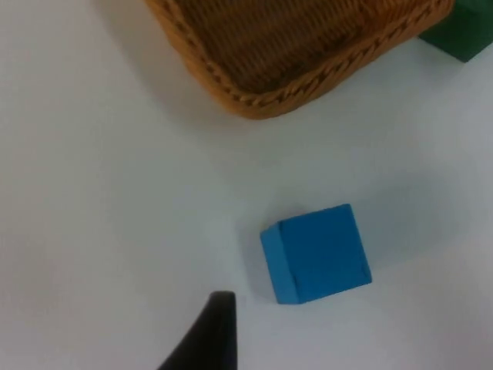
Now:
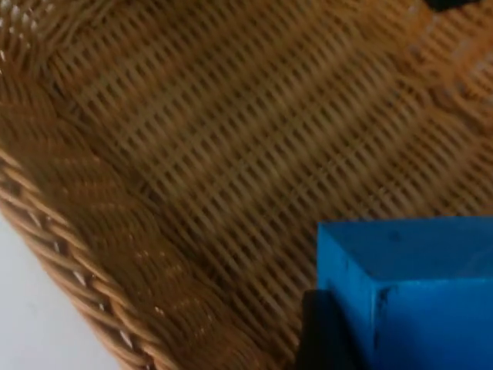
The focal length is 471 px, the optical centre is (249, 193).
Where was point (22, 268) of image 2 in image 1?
out of view
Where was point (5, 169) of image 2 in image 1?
out of view
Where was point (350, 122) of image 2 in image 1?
out of view
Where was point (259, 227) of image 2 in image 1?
out of view
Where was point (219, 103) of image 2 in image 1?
out of view
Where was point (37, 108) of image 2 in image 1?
out of view
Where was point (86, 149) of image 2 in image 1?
out of view
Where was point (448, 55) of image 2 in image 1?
out of view
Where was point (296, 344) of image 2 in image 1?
on the gripper
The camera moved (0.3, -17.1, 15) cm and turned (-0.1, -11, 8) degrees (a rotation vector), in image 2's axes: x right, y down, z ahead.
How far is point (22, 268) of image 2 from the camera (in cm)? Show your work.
Same point in image 1: out of view, so can't triangulate
Estimated depth: about 21.1 cm
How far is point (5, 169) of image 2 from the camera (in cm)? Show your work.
Same point in image 1: out of view, so can't triangulate
Estimated depth: about 15.7 cm
